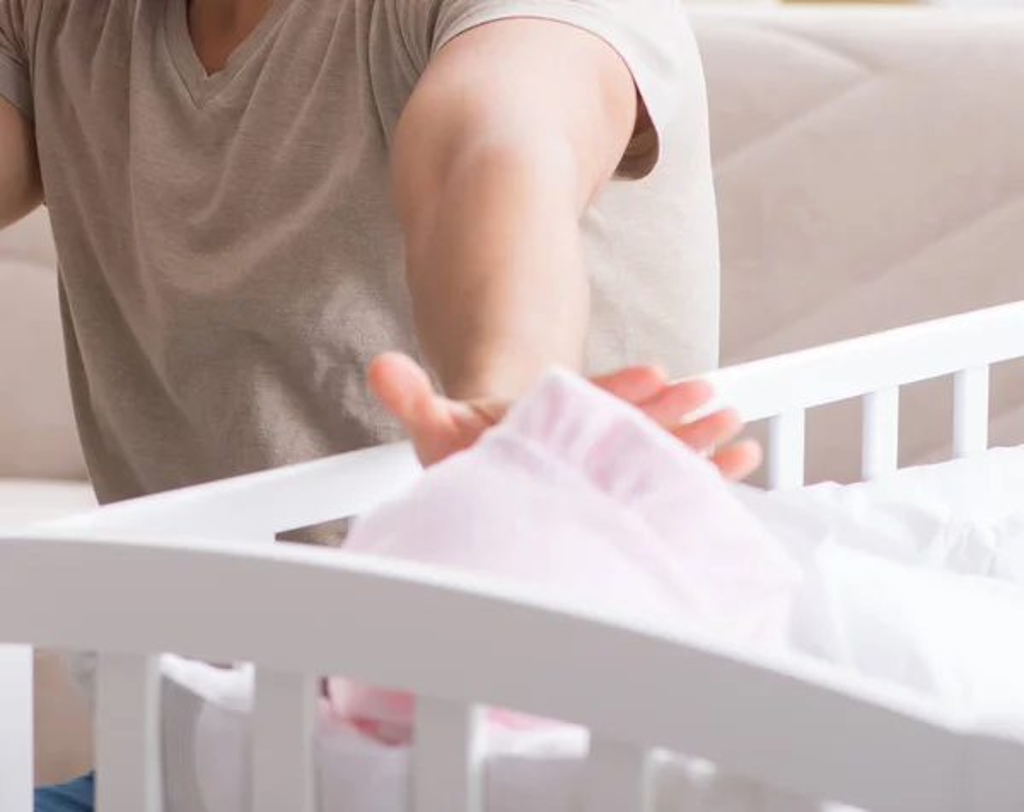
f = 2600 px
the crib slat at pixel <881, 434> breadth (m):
0.02
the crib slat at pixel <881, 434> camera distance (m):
1.76
